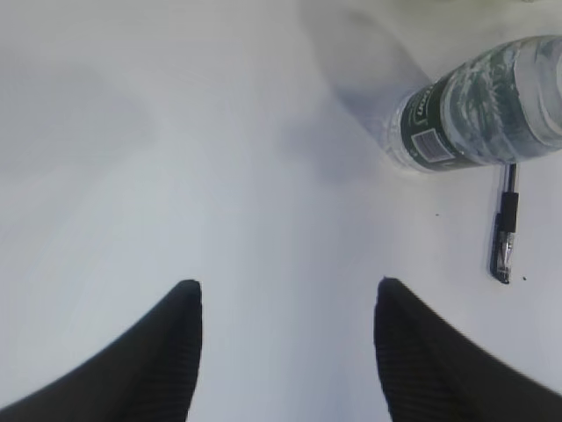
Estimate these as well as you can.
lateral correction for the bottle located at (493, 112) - Right: 4 inches.
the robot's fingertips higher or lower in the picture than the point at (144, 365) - Higher.
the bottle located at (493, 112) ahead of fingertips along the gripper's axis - 4 inches.
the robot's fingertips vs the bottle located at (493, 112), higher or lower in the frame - Lower.
